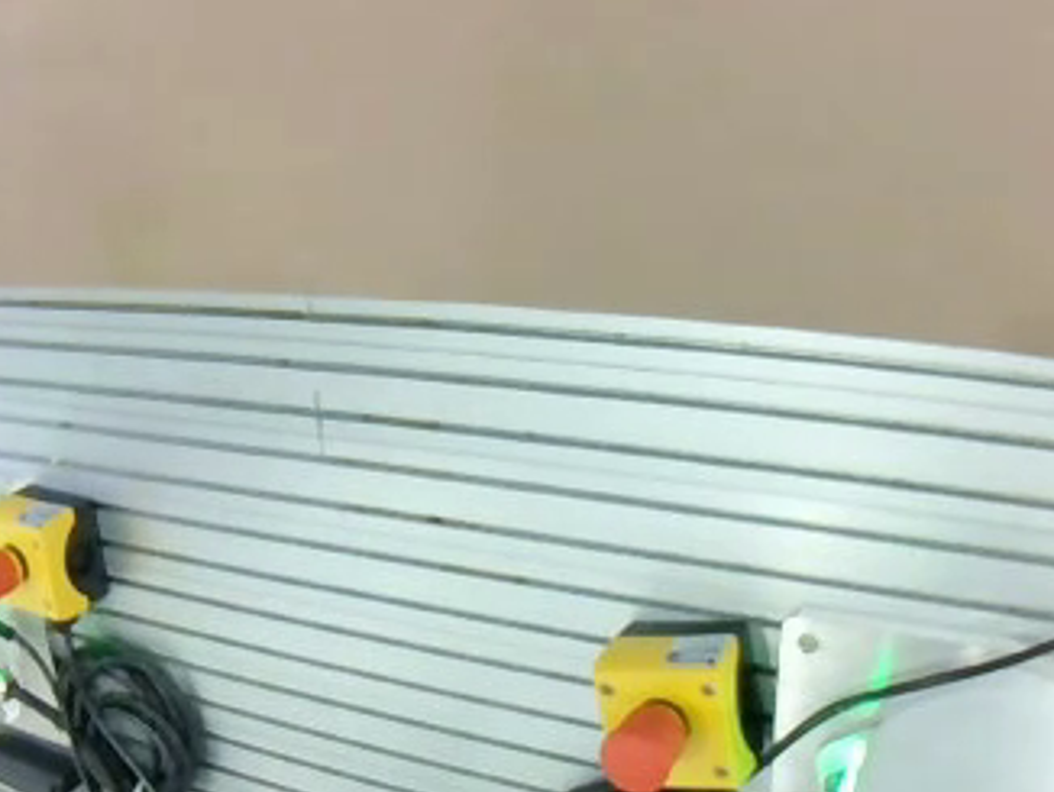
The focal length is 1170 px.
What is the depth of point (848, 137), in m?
0.379
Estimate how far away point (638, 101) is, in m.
0.405
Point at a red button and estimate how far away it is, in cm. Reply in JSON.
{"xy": [641, 751], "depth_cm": 57.0}
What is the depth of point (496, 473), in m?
0.663
